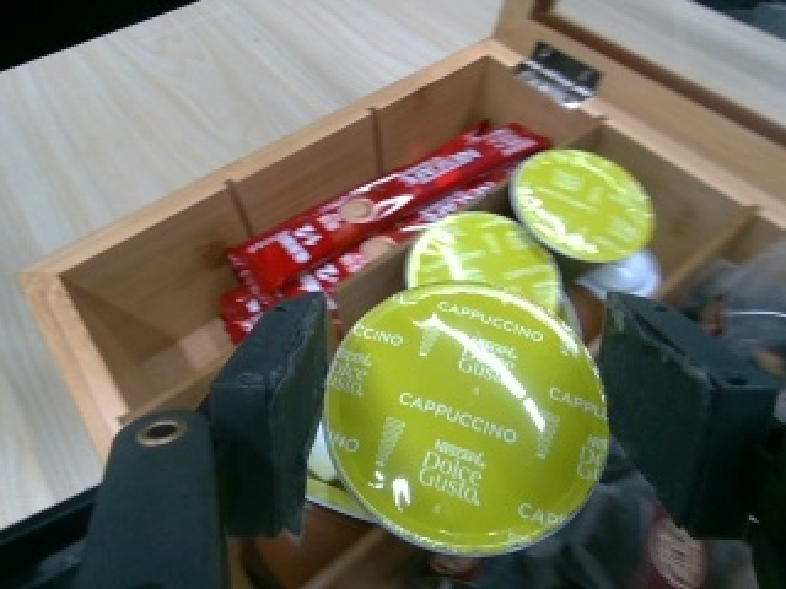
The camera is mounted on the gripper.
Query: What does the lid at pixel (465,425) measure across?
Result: 44 millimetres
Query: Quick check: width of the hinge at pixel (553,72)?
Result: 20 millimetres
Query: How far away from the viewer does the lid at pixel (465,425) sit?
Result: 80 millimetres
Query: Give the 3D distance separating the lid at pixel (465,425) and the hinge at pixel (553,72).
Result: 213 millimetres
